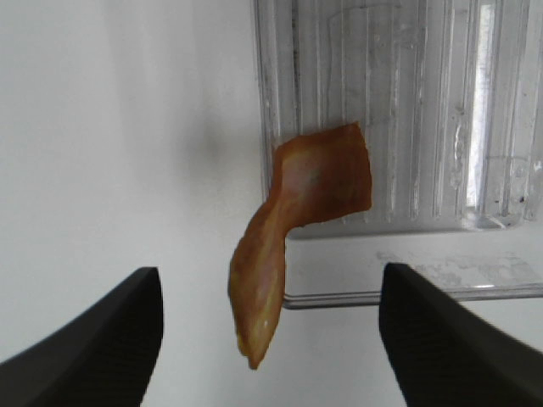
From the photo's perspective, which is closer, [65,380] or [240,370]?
[65,380]

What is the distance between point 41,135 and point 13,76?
2.7 cm

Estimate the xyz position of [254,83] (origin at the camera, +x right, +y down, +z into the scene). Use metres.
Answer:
(-0.007, -0.046, 0.189)

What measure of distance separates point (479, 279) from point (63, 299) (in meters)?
0.215

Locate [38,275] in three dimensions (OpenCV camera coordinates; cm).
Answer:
(-11.7, 4.6, 21.3)

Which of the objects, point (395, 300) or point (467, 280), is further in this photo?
point (467, 280)

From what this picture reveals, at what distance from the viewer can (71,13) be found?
180 millimetres

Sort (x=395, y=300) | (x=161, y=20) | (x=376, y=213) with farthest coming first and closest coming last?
(x=376, y=213) > (x=161, y=20) > (x=395, y=300)

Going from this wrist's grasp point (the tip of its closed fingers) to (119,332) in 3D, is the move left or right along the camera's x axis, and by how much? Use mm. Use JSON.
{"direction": "left", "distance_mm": 32}

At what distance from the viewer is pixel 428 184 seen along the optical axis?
0.668ft

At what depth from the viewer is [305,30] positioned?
0.602 ft

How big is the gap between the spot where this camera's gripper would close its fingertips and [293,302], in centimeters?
10.4

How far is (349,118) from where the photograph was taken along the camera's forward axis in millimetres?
195

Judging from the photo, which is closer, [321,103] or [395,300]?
[395,300]

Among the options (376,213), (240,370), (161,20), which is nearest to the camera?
(161,20)

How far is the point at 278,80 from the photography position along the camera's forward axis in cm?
18.9

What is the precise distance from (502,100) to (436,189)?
0.162ft

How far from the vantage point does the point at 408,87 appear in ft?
0.626

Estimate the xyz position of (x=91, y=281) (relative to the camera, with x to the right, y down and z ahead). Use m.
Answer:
(-0.091, 0.049, 0.214)

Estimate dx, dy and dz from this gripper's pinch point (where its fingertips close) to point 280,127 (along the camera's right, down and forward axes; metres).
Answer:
(0.005, -0.058, 0.074)

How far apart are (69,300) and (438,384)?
19.0 centimetres

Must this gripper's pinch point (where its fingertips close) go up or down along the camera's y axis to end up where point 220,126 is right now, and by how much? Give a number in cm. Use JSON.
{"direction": "up", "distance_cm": 5.9}

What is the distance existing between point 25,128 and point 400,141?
0.568 ft

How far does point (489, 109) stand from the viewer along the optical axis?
194 millimetres

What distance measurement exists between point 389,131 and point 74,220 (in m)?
0.157

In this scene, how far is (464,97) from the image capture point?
0.631 ft

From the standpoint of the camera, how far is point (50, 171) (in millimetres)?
199
